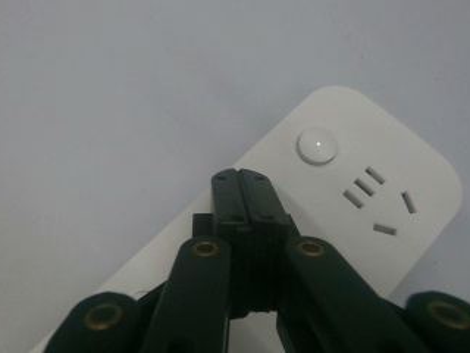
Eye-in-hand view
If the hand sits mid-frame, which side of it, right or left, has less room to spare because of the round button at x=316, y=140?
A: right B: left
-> A
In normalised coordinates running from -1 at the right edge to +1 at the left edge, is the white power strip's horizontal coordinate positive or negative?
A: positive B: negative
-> B
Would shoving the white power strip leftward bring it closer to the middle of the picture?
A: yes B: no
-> A
